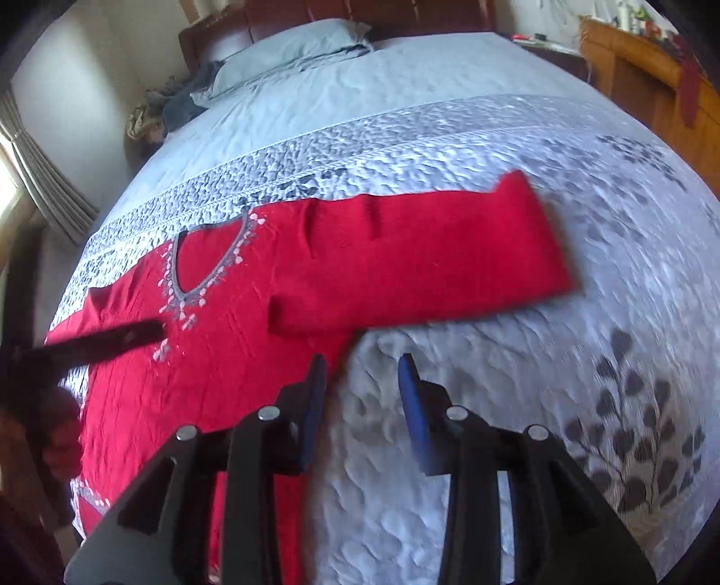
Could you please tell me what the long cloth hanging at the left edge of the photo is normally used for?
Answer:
It is a curtain, normally used to cover a window for privacy or to block light.
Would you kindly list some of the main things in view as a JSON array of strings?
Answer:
["red garment", "bed", "patterned bedspread", "pillow", "headboard", "black gripper jaws"]
What is the true 3D distance from the neckline @ x=202, y=266 to point x=257, y=458 in cm? Leave out the unit.
Answer:
35.4
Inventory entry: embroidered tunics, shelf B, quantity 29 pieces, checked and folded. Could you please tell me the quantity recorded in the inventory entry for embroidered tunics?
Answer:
The recorded quantity is 29 pieces.
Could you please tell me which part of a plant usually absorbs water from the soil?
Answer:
The roots
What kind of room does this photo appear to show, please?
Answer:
It appears to show a bedroom.
